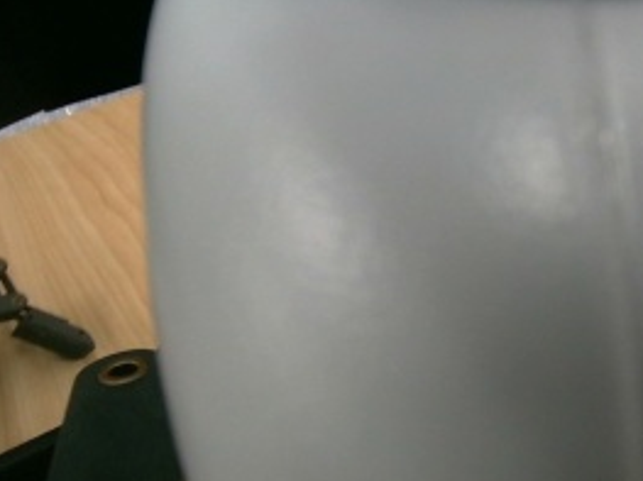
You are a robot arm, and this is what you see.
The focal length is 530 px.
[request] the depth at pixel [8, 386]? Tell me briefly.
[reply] Close to 32.5 centimetres.
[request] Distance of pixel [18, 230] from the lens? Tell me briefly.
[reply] Somewhere near 40.2 centimetres.
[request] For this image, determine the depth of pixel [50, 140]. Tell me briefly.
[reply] About 46.6 centimetres.
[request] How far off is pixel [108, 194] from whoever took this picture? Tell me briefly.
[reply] About 42.1 centimetres.
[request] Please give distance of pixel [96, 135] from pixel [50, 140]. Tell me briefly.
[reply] 3.8 centimetres or so.
